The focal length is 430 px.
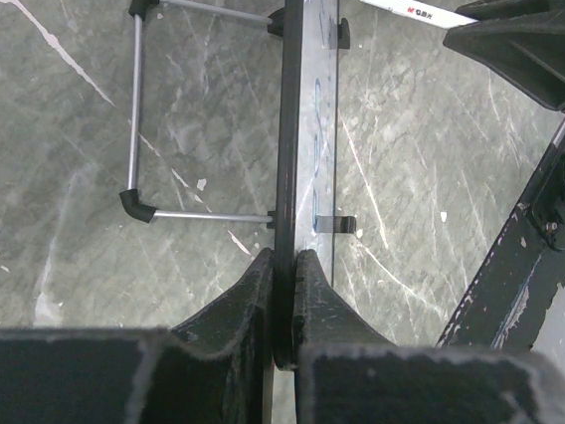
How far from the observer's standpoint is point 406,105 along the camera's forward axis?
40.8 centimetres

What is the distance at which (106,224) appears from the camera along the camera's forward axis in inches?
10.82

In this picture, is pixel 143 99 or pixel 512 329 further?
pixel 512 329

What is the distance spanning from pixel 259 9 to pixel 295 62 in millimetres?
249

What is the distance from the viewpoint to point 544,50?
0.22 metres

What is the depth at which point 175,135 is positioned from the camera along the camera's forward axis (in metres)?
0.30

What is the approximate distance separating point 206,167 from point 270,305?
224 mm

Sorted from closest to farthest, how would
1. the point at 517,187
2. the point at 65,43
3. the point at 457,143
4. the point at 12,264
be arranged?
1. the point at 12,264
2. the point at 65,43
3. the point at 457,143
4. the point at 517,187

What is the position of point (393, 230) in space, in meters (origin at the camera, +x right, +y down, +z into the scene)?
(0.101, 0.017, 0.385)

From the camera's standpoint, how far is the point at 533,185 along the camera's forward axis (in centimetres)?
49.2

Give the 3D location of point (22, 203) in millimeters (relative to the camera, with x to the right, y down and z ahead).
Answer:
(-150, -5, 255)

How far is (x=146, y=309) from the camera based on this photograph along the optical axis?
28.1 cm

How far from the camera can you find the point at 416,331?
38.7 cm

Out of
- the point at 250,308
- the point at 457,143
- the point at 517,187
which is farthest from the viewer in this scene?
the point at 517,187

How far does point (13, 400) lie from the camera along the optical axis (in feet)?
0.11

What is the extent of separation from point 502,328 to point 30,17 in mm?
486

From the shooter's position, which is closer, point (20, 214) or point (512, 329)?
point (20, 214)

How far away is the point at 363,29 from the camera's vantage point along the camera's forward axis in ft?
1.28

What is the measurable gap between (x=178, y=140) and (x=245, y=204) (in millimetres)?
65

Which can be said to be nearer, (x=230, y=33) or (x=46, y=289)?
(x=46, y=289)

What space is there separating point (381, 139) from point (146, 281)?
0.23 metres

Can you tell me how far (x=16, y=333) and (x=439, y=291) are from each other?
1.350ft

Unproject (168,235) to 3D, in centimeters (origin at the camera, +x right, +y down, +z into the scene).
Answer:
(-7.5, 1.6, 29.2)
